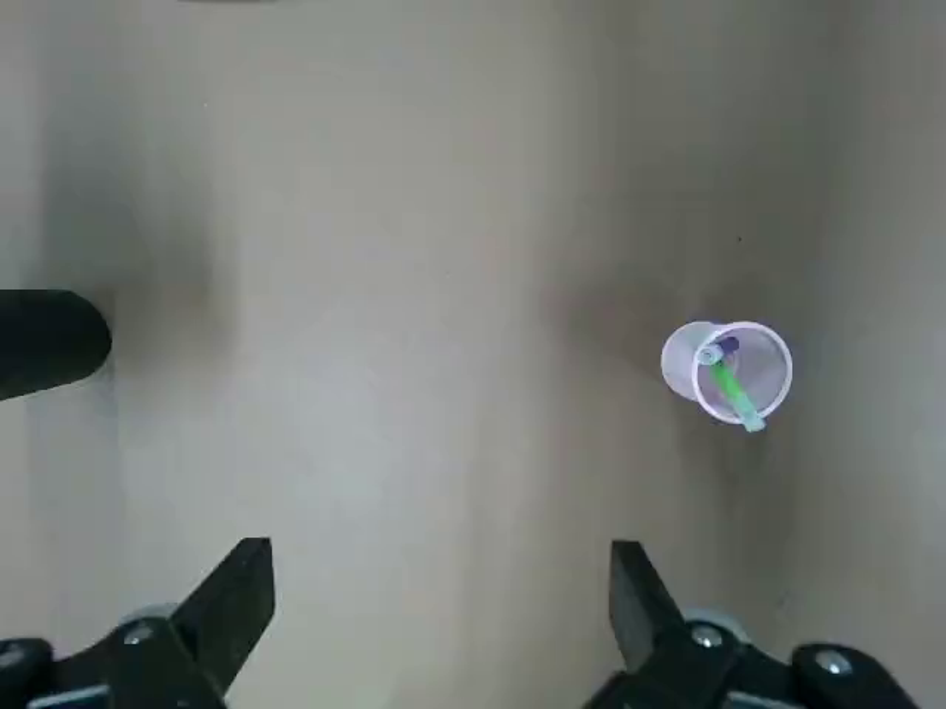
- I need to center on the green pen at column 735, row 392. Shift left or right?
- I'd say right.
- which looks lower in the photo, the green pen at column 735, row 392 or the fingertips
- In the photo, the fingertips appear lower than the green pen at column 735, row 392.
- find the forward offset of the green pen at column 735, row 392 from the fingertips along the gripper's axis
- Around 358 mm to go.
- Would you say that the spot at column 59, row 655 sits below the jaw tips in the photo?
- Yes.
